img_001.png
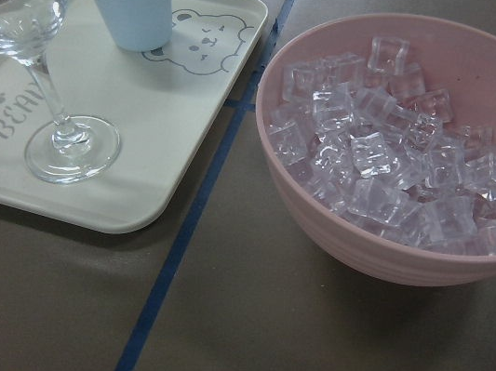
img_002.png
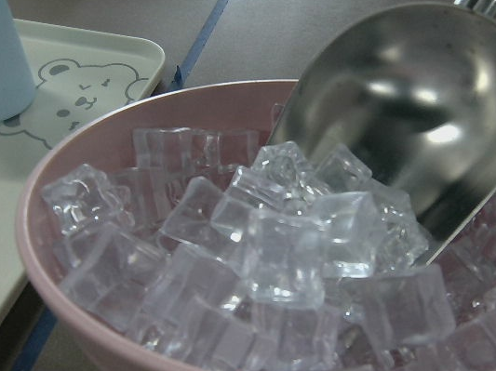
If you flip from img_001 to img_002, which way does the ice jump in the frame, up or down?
Down.
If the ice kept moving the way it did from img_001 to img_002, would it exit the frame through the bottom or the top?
The bottom.
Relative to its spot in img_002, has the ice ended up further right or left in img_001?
Right.
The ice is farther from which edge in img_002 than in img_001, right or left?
Right.
